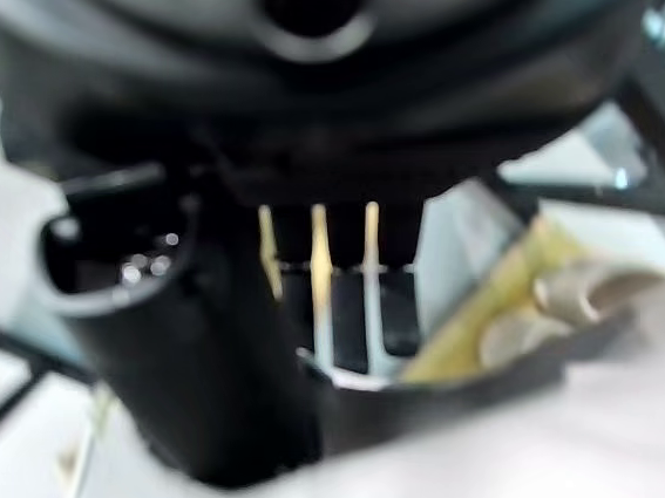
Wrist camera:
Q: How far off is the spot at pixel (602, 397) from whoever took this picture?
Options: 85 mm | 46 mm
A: 85 mm
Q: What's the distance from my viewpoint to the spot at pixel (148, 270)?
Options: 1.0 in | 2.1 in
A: 2.1 in
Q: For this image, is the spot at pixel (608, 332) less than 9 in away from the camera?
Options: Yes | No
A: Yes
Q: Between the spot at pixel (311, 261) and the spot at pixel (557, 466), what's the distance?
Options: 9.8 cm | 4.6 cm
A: 9.8 cm
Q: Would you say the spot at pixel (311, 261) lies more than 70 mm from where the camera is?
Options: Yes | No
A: Yes
